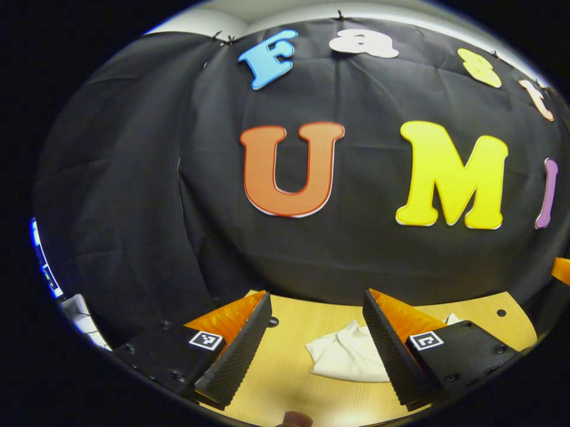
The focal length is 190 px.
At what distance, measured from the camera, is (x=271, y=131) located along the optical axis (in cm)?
35.9

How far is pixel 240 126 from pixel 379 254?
434mm

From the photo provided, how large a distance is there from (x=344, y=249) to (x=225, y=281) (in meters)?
0.371

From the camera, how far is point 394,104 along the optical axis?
0.833ft

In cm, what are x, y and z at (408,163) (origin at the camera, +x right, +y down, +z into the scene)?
(21.5, -10.7, 27.7)

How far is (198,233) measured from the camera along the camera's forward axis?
19.18 inches

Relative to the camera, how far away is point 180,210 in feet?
1.658

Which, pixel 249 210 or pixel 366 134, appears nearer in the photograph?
pixel 366 134

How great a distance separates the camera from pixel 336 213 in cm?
33.7

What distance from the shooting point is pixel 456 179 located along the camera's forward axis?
0.234 metres

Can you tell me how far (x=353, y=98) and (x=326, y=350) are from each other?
0.574 metres

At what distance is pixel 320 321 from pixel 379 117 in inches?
20.51

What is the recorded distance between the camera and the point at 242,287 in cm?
49.3

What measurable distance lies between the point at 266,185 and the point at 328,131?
0.169 m

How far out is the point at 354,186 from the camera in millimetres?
315

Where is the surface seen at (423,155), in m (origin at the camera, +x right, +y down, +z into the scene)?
(0.235, -0.123, 0.254)

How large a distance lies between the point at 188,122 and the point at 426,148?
0.594 metres

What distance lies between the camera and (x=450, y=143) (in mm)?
223

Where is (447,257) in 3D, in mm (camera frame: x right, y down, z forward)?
(323, 102, 270)

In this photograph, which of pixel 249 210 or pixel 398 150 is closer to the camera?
pixel 398 150
